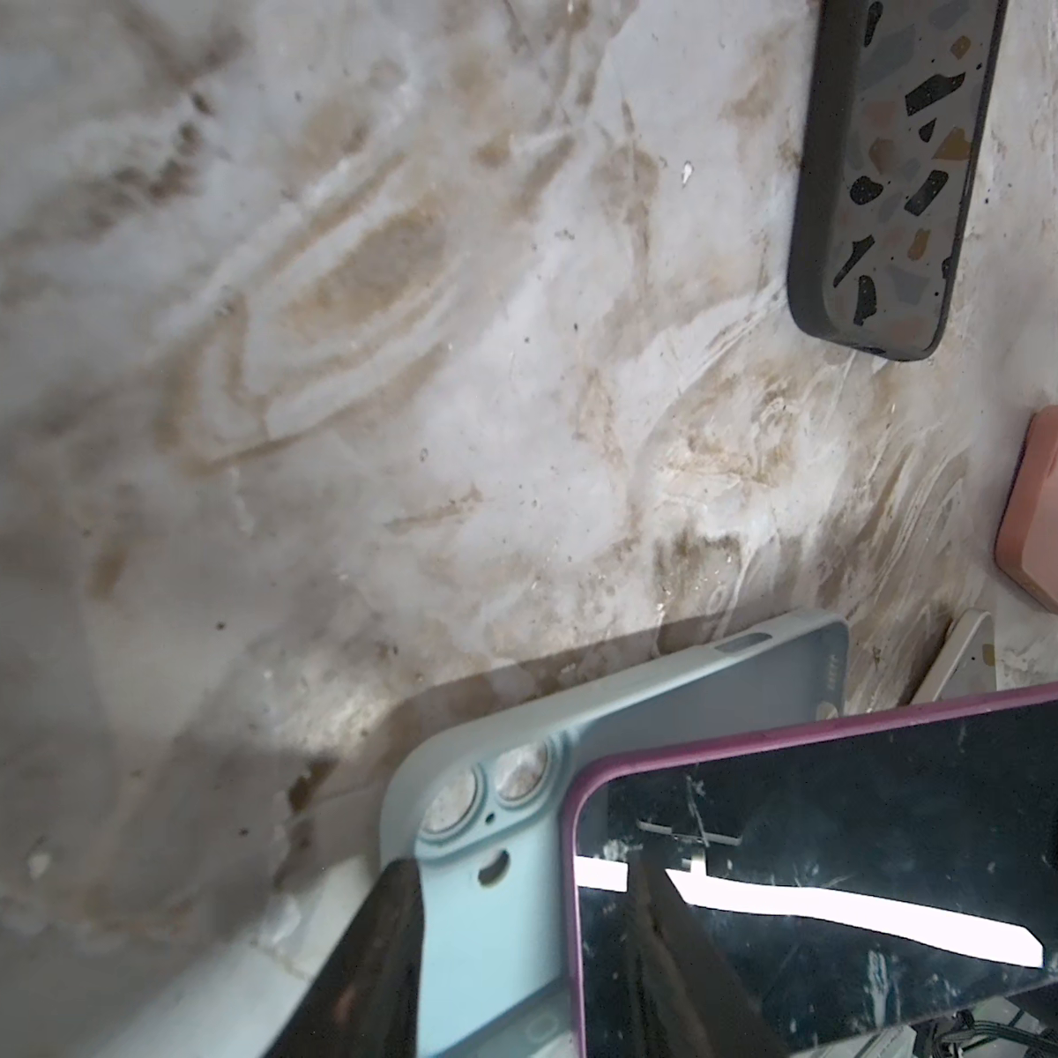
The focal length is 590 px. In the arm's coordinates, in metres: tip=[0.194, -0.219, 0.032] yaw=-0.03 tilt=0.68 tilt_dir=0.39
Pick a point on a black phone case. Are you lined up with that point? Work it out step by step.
Black phone case: at (904, 56)
Where the gripper would land if it went straight down: (458, 836)
Offset right in the picture ≈ 0.127 m
Offset up in the picture ≈ 0.151 m
Picture right, in the arm's axes = (cos(yaw), sin(yaw)) = (cos(-0.03), sin(-0.03)) = (1.000, -0.030)
Picture up, in the arm's axes = (-sin(yaw), cos(yaw)) = (0.030, 1.000)
Move = offset right × picture right + offset up × picture up = 0.127 × (1.000, -0.030) + 0.151 × (0.030, 1.000) = (0.132, 0.147) m
Target = tip + move = (0.194, -0.219) + (0.132, 0.147) = (0.326, -0.072) m
Length of the move = √(0.132² + 0.147²) = 0.198 m
Lined up (within 0.02 m)? 0.198 ≥ 0.02, so no
